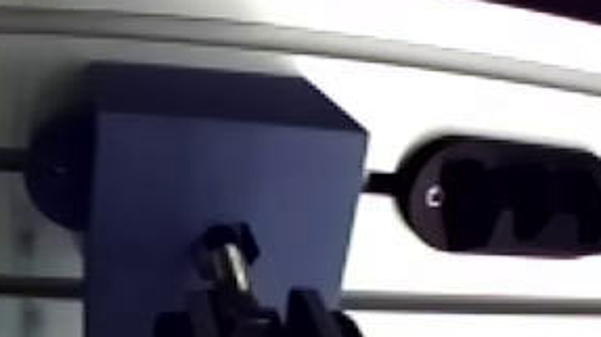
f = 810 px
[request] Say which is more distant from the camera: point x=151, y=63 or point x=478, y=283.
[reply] point x=478, y=283
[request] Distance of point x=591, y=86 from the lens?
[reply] 12.8 inches
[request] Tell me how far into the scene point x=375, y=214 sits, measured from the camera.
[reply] 12.2 inches
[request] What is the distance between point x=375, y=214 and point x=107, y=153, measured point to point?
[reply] 5.3 inches
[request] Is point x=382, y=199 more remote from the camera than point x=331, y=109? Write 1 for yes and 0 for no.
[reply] 1
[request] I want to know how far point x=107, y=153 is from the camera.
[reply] 8.1 inches
